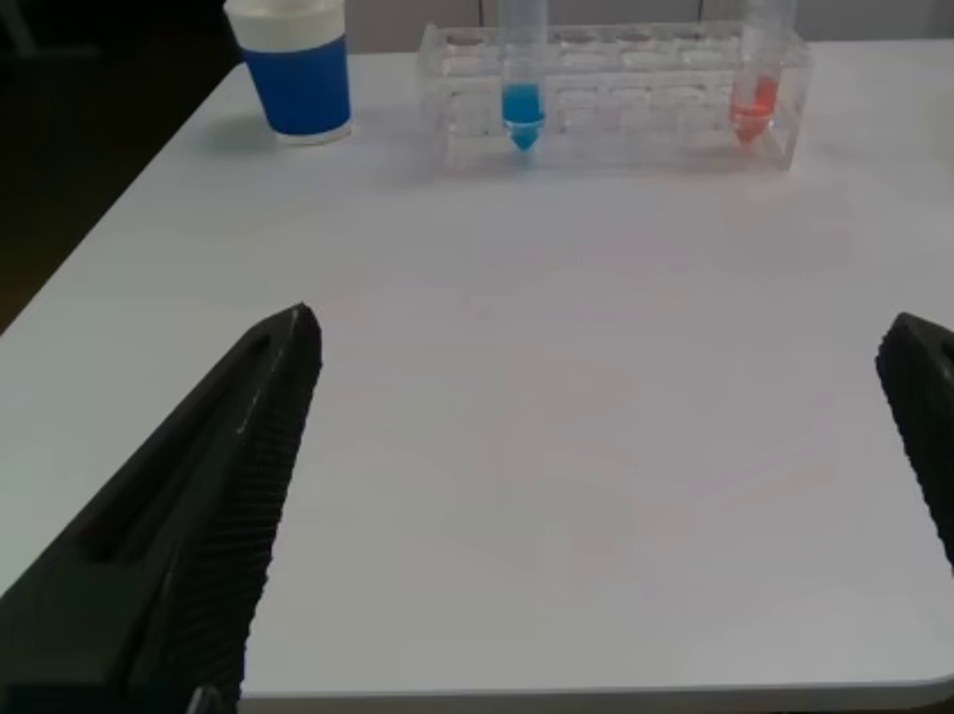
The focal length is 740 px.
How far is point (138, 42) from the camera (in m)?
3.024
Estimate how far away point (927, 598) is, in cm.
24.6
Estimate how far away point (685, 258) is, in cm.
40.4
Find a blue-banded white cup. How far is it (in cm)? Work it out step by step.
Position in the image: (286, 17)
Edges: (251, 67), (346, 61)
Apparent size = sqrt((346 - 251)^2 + (67 - 61)^2) = 95 px
Physical size: about 6.3 cm
Depth = focal length * physical size / apparent size = 740 * 6.3 / 95 = 49.1 cm
